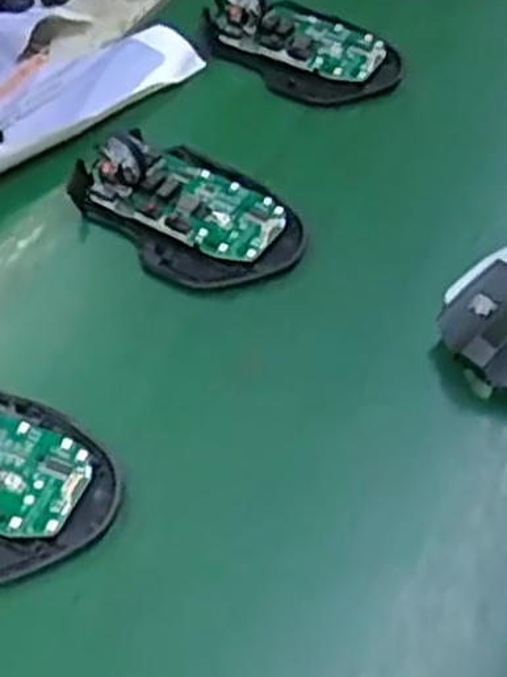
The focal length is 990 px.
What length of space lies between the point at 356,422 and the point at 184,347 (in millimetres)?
79

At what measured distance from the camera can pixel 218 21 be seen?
0.561 m

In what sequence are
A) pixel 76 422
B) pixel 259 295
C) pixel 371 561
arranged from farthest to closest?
pixel 259 295 > pixel 76 422 > pixel 371 561

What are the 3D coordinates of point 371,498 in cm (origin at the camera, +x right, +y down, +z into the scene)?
(4.5, 6.1, 37.3)

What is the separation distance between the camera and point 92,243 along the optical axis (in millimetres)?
464

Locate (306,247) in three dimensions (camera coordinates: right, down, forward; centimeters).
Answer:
(2.5, -4.2, 46.2)

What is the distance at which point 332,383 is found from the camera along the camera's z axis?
0.416 m

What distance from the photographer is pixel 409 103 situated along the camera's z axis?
53.9 centimetres

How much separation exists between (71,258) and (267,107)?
0.474ft

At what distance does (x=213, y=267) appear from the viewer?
0.448 m

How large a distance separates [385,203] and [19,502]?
24.1 cm

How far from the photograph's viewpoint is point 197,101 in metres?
0.531

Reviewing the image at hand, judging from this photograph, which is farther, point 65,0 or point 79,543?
point 65,0

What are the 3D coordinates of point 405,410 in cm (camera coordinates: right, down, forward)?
(6.3, 3.0, 40.9)

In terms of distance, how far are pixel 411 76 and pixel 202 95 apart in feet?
0.384

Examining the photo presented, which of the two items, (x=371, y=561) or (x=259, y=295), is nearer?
(x=371, y=561)

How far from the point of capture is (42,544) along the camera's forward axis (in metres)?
0.358

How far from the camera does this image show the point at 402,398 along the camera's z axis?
41.4cm

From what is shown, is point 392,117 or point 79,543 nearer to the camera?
point 79,543

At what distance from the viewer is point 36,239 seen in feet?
1.505

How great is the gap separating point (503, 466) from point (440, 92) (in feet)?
0.855

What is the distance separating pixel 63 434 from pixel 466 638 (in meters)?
0.167

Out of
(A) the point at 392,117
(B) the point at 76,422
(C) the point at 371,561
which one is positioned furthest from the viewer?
(A) the point at 392,117
